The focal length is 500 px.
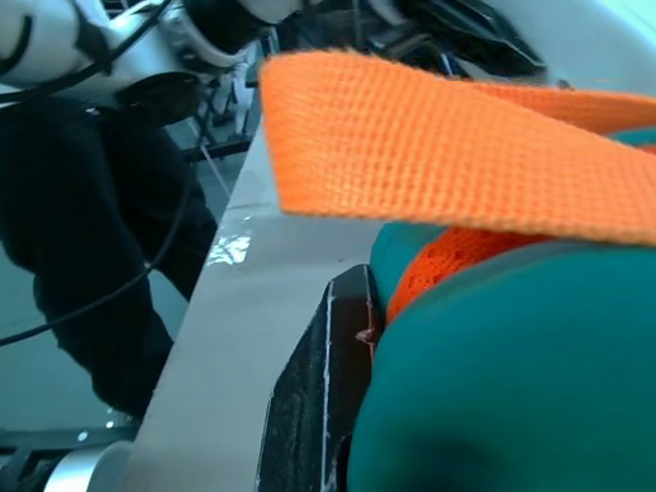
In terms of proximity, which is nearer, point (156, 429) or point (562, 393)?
point (562, 393)

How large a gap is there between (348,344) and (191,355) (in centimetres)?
30.9

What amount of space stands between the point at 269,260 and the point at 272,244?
20mm

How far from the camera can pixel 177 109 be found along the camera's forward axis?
36.6cm

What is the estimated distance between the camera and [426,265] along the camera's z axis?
0.209ft

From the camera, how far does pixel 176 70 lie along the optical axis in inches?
13.00

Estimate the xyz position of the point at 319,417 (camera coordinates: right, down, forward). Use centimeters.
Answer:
(-0.1, 2.1, 6.2)

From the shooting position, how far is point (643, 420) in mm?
51

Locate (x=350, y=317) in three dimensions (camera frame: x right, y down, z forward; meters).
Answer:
(0.003, 0.010, 0.070)

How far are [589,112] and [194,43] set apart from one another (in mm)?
304

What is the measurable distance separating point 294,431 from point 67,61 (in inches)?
11.89

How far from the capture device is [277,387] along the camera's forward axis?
74mm

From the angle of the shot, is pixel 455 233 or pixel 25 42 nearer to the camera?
pixel 455 233

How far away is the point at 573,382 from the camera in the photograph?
52 millimetres

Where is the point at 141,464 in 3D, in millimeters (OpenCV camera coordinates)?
(-112, 132, 309)

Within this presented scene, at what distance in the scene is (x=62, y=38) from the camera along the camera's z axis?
28.3cm

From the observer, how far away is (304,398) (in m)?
0.065

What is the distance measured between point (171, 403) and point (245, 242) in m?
0.151

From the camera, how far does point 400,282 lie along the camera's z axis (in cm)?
6.8

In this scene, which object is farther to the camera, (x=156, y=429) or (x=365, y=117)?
(x=156, y=429)

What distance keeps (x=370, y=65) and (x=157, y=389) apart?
32.6 cm
